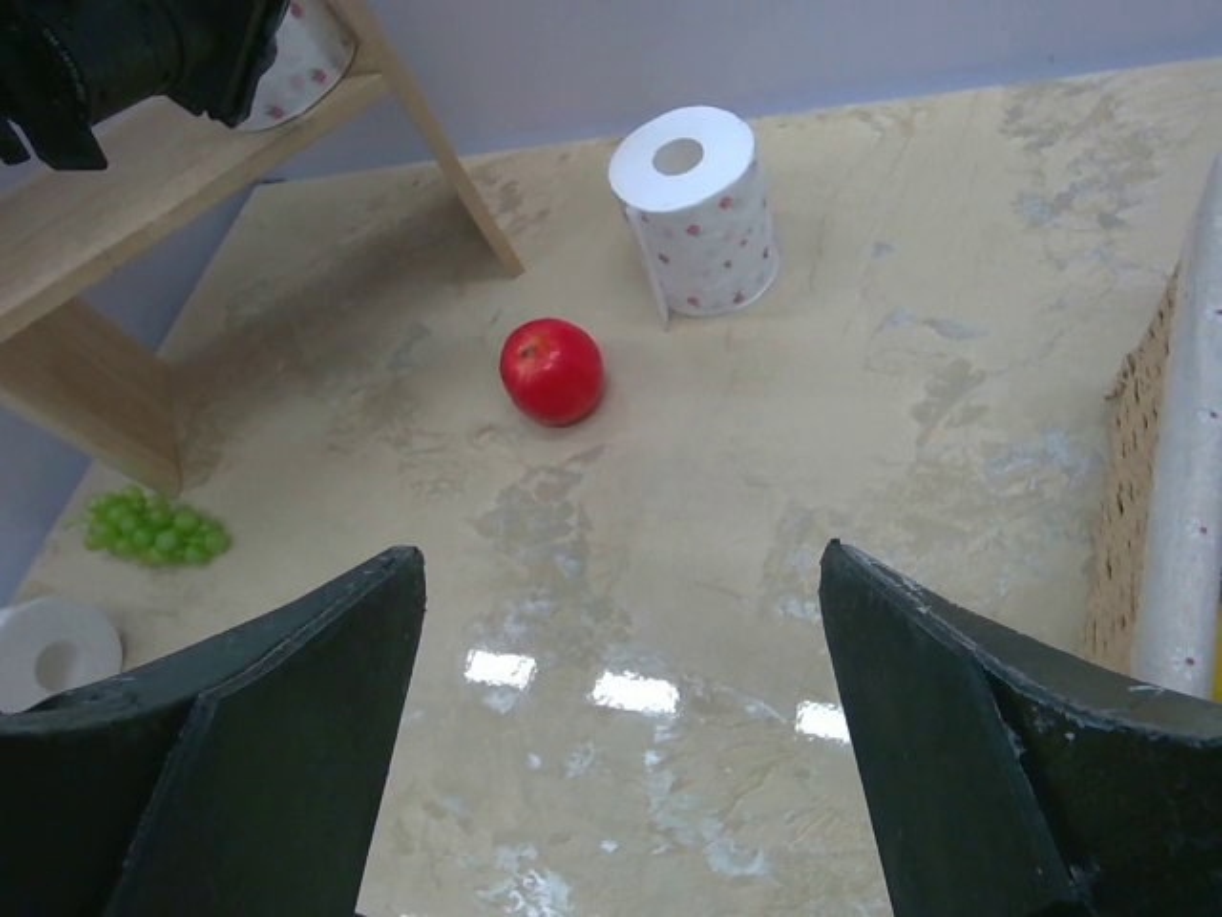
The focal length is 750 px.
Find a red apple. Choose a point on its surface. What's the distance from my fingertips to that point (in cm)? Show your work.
Where the fingertips would meet: at (619, 560), depth ≈ 14.9 cm
Red apple: at (548, 358), depth ≈ 54.2 cm
Ahead = object depth − fingertip depth = 54.2 − 14.9 = 39.3 cm
Right of the fingertips ≈ -5.4 cm
Down from the fingertips ≈ -9.8 cm
Straight-line distance = √(ahead² + right² + down²) = √(39.3² + (-5.4)² + (-9.8)²) = 40.9 cm
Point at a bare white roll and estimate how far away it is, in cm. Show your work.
Position in the image: (684, 176)
Opposite edges: (666, 113), (732, 310)
Apparent size = √((732 − 666)² + (310 − 113)²) = 208 px
True size ≈ 15.4 cm
Depth = focal length × true size ÷ apparent size = 750 × 15.4 ÷ 208 = 55.5 cm
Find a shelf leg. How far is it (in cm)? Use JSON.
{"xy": [79, 377], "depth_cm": 65.3}
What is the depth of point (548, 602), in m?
0.524
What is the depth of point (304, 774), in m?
0.094
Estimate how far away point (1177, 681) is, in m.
0.234
